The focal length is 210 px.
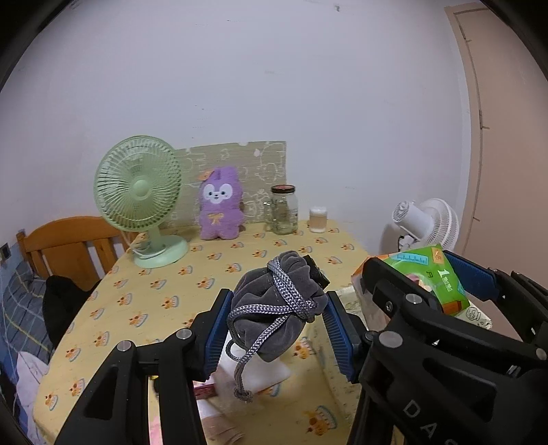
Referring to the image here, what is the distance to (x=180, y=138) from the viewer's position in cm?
56.9

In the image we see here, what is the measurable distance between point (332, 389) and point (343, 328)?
0.579ft

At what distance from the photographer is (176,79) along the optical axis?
477 mm

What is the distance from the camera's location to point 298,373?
23.2cm

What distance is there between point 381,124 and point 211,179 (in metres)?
0.647

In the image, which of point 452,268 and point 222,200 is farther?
point 222,200

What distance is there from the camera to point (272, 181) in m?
0.683

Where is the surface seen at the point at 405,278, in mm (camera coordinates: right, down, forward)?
(58, 18, 80)

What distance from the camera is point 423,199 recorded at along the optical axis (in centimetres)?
80.0

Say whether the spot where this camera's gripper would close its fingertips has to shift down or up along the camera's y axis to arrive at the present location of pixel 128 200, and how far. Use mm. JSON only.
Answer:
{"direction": "up", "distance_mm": 116}

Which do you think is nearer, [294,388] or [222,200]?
[294,388]

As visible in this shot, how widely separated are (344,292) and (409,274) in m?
0.149

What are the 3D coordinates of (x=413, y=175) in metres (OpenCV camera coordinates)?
(0.593, -0.279, 0.745)

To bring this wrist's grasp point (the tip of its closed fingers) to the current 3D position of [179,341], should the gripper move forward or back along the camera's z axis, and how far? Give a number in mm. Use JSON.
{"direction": "back", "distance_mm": 66}

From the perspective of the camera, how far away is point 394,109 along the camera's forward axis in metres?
0.619

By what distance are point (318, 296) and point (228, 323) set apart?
0.047 m

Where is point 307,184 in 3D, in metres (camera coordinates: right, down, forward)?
(0.105, -0.188, 0.704)

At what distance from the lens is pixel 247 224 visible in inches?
28.36

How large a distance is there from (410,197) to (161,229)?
1024 millimetres

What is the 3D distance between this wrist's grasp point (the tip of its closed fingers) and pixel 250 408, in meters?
0.174

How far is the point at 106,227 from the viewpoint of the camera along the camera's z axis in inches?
23.46

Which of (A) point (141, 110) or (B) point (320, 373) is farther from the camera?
(A) point (141, 110)

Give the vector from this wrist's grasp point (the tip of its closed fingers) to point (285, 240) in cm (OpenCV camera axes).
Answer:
(2.7, -3.1, 46.5)

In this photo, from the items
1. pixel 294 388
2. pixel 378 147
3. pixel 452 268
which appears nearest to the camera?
pixel 452 268

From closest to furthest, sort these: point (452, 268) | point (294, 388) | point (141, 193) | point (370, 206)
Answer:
point (452, 268) < point (294, 388) < point (141, 193) < point (370, 206)

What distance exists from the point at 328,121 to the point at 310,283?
0.688m

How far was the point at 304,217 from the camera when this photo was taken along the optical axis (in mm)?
751
